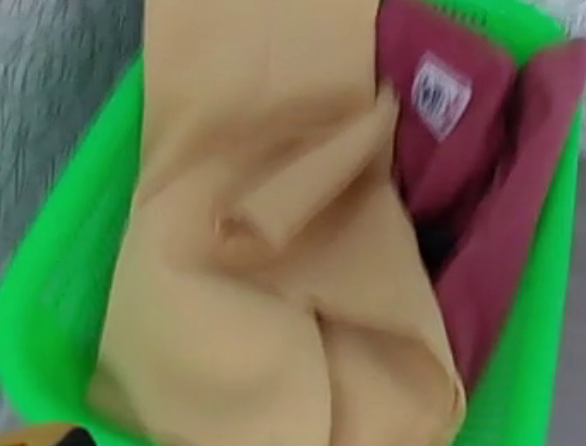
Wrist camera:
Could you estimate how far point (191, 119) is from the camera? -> Relative to the camera, point (191, 119) sits at a depth of 0.397 m.
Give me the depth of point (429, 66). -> The camera's distance to point (429, 66) comes out to 0.466 m.
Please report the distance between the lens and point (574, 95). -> Point (574, 95) has a depth from the camera of 0.396 m.
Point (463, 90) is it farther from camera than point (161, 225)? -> Yes
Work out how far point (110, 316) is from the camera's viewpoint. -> Measured from the camera, point (110, 316) is 0.366 m away.
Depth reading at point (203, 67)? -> The distance between the lens and point (203, 67) is 0.403 m.
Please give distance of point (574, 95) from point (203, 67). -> A straight line from point (574, 95) to point (203, 67) would be 0.218 m long.
